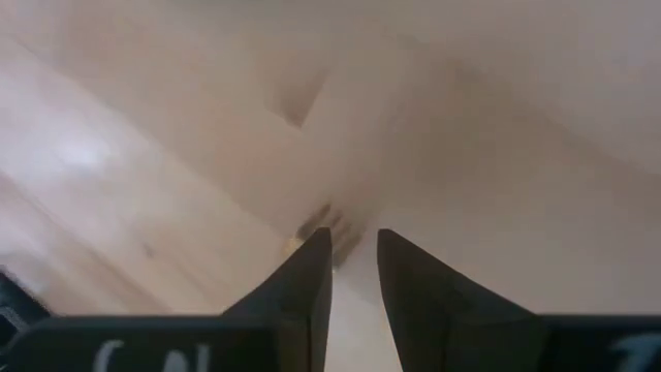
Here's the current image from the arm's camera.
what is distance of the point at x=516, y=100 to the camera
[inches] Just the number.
3.9
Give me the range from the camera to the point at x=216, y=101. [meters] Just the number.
0.139
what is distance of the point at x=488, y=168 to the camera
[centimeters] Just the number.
10.8
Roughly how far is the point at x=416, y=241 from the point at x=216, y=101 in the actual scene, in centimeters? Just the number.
9.8
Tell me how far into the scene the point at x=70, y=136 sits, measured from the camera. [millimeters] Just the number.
181
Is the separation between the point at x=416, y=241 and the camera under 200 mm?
yes
